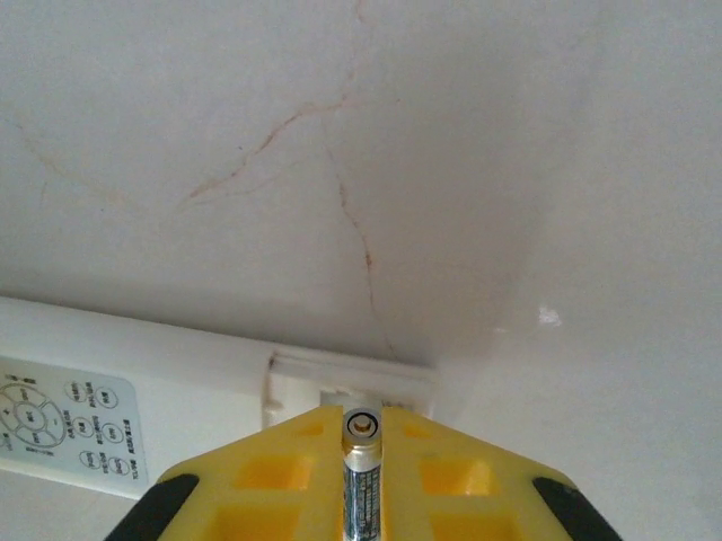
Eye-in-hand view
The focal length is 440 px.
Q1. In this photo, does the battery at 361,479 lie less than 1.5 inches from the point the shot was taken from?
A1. nope

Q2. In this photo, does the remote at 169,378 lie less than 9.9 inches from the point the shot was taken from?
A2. yep

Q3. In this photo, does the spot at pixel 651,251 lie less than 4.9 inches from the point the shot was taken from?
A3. yep

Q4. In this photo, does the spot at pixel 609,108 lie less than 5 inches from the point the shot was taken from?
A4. yep

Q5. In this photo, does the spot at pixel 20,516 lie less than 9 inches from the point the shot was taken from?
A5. yep

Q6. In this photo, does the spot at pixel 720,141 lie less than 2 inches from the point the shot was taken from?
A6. nope

